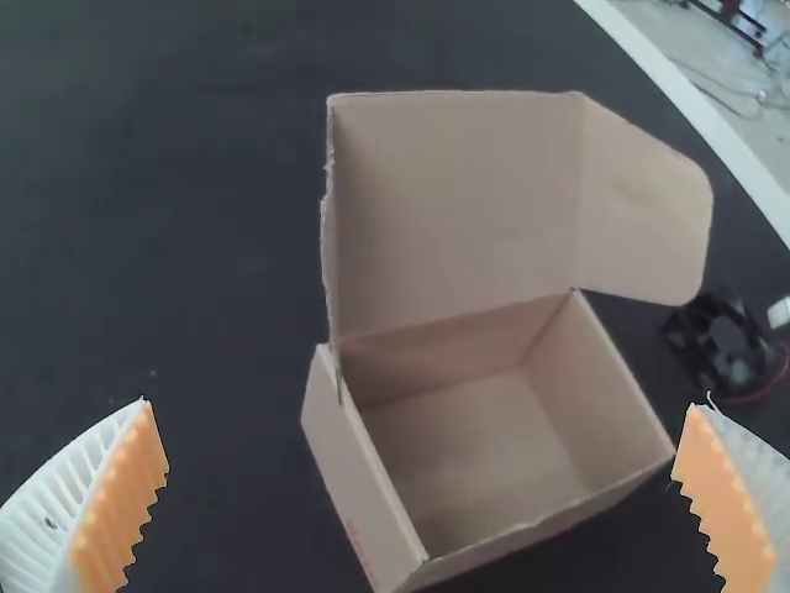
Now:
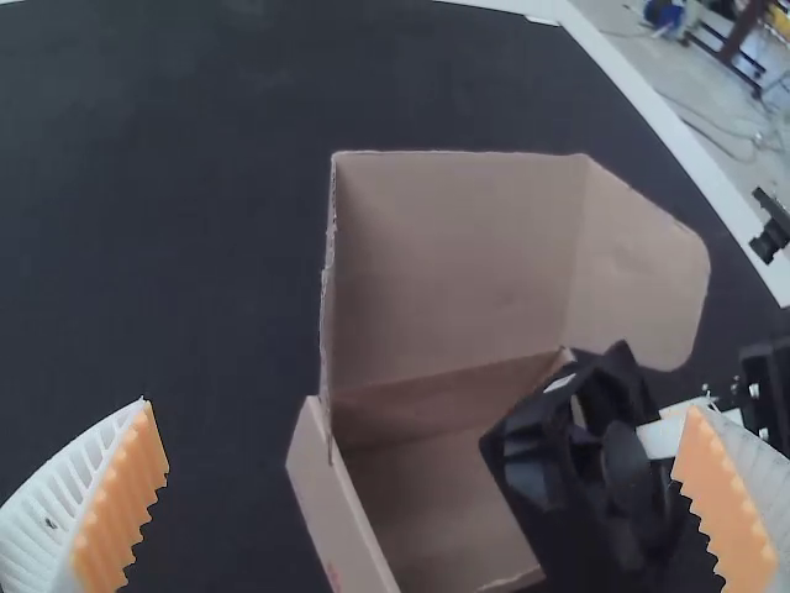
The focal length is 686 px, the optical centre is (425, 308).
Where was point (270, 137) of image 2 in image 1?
[272, 105]
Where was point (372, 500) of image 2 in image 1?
[388, 453]
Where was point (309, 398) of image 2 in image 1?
[319, 347]
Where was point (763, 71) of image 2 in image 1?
[763, 30]
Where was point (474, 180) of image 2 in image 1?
[471, 121]
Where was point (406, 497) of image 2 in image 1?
[423, 448]
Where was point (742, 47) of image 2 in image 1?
[741, 7]
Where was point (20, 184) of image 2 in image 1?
[24, 168]
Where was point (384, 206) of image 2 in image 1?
[382, 149]
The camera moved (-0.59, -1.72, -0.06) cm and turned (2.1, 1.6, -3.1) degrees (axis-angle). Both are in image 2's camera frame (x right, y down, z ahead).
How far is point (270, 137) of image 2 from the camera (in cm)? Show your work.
In image 1: (272, 105)
Lens distortion: too large to triangulate
Estimated depth ≈ 60.5 cm
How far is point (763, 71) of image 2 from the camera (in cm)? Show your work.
In image 1: (763, 30)
Lens distortion: too large to triangulate
Estimated depth ≈ 417.5 cm
